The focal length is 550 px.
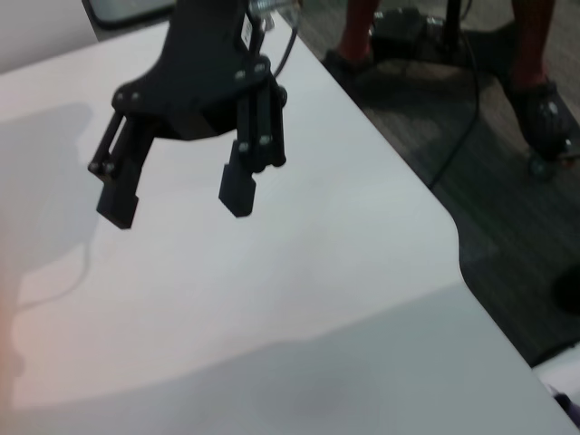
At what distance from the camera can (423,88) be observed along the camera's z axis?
4.498 feet

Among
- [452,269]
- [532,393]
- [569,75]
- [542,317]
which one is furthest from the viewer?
[569,75]

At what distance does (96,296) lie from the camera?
382 mm

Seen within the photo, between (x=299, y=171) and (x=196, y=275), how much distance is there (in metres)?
0.12

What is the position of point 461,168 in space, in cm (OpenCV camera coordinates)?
(38.1, -11.1, 118.9)

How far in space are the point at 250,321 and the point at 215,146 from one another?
17.4 cm

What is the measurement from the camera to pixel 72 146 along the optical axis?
49.0 cm

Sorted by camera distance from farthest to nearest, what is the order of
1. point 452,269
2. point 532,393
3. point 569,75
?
point 569,75 > point 452,269 > point 532,393

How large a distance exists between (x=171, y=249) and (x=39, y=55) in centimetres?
33.6

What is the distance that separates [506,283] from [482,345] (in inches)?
29.01

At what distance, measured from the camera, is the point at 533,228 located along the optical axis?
107.2 centimetres

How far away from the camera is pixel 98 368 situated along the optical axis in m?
0.35

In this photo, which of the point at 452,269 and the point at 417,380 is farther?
the point at 452,269

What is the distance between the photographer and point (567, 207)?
109.6cm

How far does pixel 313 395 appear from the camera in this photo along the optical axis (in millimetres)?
318

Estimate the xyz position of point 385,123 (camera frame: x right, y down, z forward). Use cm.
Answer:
(24.0, -22.8, 130.5)

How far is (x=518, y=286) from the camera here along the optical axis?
39.33 inches

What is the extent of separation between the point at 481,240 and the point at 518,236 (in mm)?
70

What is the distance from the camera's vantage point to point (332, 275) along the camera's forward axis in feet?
1.21

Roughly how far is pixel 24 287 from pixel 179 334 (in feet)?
0.41

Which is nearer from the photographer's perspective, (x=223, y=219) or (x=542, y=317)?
(x=223, y=219)

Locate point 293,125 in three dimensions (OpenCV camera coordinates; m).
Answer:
(0.008, -0.081, 0.473)

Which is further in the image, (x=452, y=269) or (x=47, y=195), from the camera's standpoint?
(x=47, y=195)
